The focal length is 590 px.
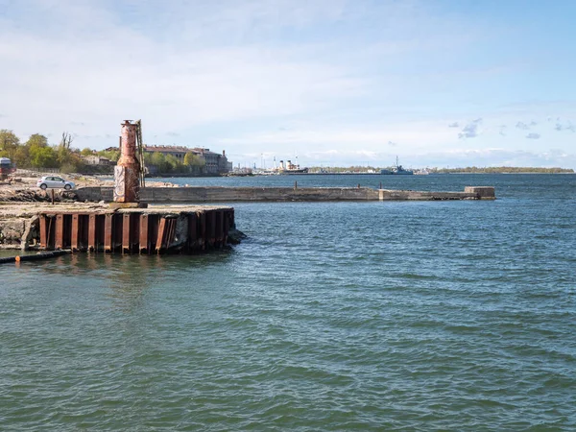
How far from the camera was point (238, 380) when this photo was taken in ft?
37.0

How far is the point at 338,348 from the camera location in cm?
1312

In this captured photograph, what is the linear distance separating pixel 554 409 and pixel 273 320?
23.8 ft

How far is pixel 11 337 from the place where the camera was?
13625 mm

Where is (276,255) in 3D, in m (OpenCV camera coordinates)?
(-0.52, 1.88, 27.81)

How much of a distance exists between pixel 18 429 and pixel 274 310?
8.21 metres

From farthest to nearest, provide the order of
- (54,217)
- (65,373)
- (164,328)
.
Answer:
(54,217), (164,328), (65,373)

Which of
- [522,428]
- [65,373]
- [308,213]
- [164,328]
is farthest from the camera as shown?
[308,213]

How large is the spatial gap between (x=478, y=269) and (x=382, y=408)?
1525cm

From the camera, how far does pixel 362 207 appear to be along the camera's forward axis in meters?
63.6

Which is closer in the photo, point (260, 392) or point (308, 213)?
point (260, 392)

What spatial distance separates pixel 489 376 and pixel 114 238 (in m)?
19.0

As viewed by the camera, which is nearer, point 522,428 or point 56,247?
point 522,428

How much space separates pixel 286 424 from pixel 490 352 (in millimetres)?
5708

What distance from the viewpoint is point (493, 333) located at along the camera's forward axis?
47.5ft

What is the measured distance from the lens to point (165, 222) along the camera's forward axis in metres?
26.0

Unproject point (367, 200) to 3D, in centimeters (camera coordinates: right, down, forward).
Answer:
(1015, -203, 7550)

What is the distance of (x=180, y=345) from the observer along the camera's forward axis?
13.3 metres

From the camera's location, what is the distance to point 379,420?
9.73m

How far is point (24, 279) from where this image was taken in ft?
66.9

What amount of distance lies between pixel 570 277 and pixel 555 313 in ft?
21.0

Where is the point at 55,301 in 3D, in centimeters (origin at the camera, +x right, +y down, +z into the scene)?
(-680, 251, 1720)

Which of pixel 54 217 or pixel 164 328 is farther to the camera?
pixel 54 217
